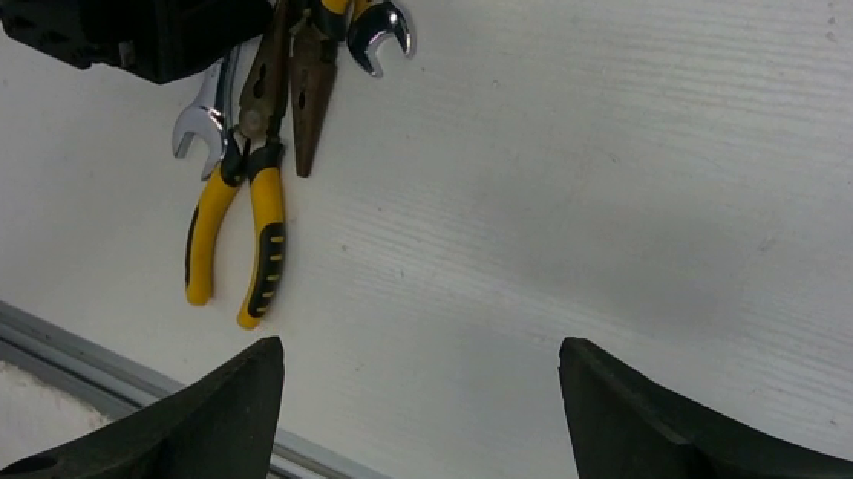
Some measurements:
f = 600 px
Is the silver wrench at (207, 117)'s pixel column index in the image higher than the small wrench at (380, 17)'s?
Answer: no
If you nudge a selection box from the silver wrench at (207, 117) to the small wrench at (380, 17) on this image using arrow keys, do you press left or right?
Answer: right
Cutting away the image from the bottom up, is the small wrench at (380, 17) gone before the pliers at (264, 92)?
Answer: no
Cropping away the upper part of the picture bit by bit, which of the silver wrench at (207, 117) or the small wrench at (380, 17) is the last to remain?
Answer: the silver wrench
